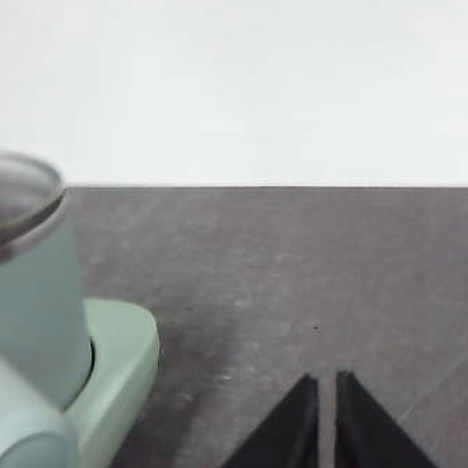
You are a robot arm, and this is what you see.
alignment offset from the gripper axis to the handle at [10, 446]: Left 3.5 in, down 1.7 in
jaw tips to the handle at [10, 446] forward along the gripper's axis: 1.6 in
